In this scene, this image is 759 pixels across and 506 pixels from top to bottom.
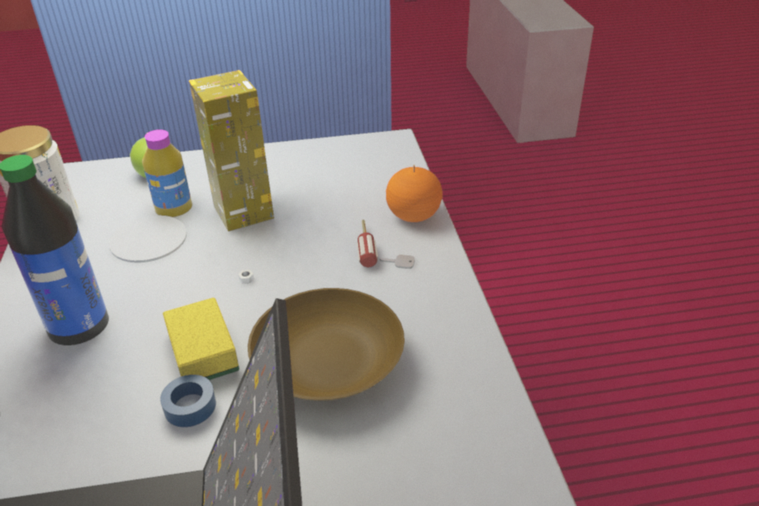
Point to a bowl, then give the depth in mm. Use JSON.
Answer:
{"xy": [337, 342], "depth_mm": 773}

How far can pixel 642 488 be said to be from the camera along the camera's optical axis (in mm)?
1329

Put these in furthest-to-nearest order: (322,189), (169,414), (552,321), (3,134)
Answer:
(552,321) → (322,189) → (3,134) → (169,414)

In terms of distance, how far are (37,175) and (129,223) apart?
0.422ft

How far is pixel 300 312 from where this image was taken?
31.24 inches

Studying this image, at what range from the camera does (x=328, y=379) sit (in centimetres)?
73.2

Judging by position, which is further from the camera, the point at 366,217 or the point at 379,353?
the point at 366,217

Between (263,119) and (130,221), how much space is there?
48.6 centimetres

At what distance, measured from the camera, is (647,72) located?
2.806 metres

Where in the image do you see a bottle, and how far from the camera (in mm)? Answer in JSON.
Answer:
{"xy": [51, 256], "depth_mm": 713}

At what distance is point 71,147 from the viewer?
2.417 m

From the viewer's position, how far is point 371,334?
2.544ft

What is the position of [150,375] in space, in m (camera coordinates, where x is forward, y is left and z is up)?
(0.747, 0.242, -0.129)

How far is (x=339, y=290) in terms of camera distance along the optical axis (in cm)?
80.0

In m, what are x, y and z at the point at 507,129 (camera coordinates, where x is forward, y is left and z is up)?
(2.456, -0.447, 0.431)

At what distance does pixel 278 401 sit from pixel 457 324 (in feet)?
1.218

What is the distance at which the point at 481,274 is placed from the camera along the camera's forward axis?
1835 mm

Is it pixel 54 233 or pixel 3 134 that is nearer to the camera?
pixel 54 233

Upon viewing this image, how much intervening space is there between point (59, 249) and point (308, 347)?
0.899 ft
